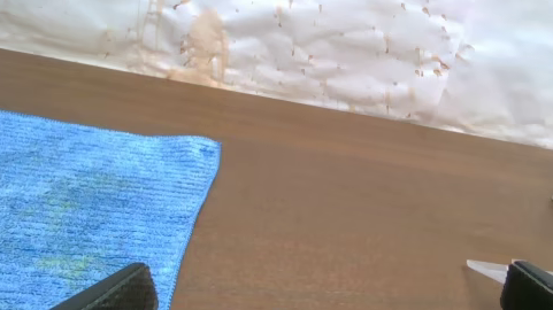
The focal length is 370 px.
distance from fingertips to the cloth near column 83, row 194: 12.4 inches
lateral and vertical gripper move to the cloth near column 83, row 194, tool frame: left by 8.8 inches, then down by 4.4 inches
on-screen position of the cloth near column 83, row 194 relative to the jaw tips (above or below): above
